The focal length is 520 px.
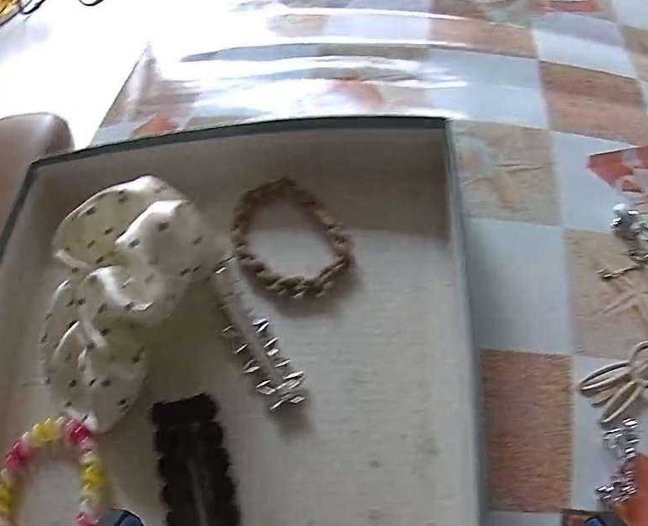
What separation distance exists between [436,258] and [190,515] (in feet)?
0.47

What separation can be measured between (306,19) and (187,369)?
0.800 ft

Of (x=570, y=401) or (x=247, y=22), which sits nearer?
(x=570, y=401)

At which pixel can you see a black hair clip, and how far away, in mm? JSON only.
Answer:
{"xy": [200, 506], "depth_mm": 170}

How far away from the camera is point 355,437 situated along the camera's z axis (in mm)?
183

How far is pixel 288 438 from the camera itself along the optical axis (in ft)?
0.61

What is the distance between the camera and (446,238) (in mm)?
222

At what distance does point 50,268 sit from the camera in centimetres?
24.2

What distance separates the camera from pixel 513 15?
0.31 meters

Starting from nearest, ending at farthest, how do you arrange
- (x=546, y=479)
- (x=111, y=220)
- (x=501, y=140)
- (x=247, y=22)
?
(x=546, y=479) → (x=111, y=220) → (x=501, y=140) → (x=247, y=22)

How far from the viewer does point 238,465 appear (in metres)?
0.18

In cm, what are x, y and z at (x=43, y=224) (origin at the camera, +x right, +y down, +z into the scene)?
(-14.5, -2.6, 24.5)

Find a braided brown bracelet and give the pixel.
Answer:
(292, 252)

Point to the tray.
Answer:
(462, 379)

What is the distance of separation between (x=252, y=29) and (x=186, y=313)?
21.2 centimetres

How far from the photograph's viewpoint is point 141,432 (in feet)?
0.63

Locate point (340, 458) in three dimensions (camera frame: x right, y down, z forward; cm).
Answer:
(0.6, 7.0, 17.9)

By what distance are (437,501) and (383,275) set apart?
3.67 inches

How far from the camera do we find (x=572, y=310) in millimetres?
201

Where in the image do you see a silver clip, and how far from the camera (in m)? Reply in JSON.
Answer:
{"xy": [264, 344], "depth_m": 0.201}

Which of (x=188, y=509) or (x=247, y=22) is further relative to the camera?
(x=247, y=22)

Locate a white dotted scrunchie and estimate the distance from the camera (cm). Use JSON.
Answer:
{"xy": [120, 293], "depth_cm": 16.8}
